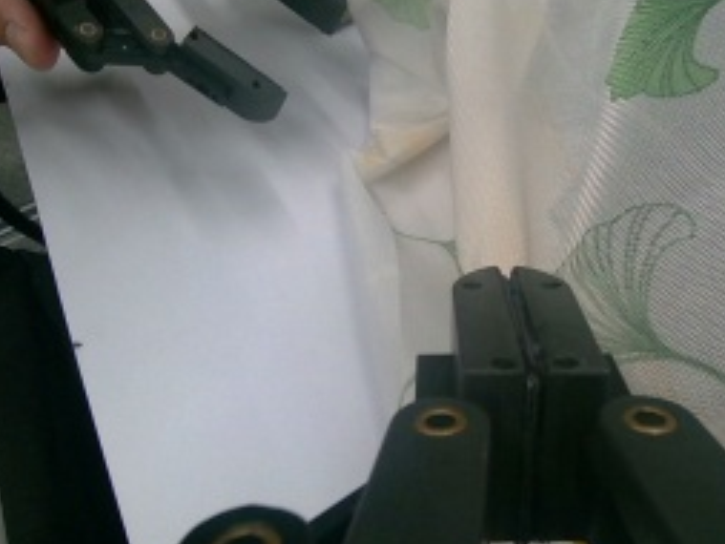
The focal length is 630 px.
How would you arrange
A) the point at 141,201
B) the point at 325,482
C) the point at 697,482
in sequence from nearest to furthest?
the point at 697,482 → the point at 325,482 → the point at 141,201

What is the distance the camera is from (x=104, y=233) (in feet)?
0.93

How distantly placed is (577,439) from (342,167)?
21.5cm

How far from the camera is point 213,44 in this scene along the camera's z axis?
0.27 metres

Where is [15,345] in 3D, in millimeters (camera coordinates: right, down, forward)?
(-169, 36, 334)

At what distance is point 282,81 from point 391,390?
7.23 inches

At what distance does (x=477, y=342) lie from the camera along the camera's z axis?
8.5 centimetres

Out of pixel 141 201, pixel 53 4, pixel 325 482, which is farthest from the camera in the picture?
pixel 141 201

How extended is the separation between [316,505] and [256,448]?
0.094 feet

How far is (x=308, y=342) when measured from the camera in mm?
228

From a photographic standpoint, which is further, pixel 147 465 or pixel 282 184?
pixel 282 184

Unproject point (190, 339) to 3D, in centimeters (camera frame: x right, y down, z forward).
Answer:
(-6.2, 2.5, 23.9)

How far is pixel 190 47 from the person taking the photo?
10.41 inches

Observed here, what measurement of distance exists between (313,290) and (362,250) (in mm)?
25

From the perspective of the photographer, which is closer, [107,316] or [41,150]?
[107,316]

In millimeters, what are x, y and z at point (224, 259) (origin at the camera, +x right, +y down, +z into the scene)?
(-54, -5, 260)

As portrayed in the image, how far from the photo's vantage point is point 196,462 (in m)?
0.21

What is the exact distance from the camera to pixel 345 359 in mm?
221

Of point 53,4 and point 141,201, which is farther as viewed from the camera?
point 141,201

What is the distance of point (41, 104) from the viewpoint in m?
0.35

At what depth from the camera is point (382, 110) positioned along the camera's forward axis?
280 mm

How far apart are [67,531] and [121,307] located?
0.333 ft
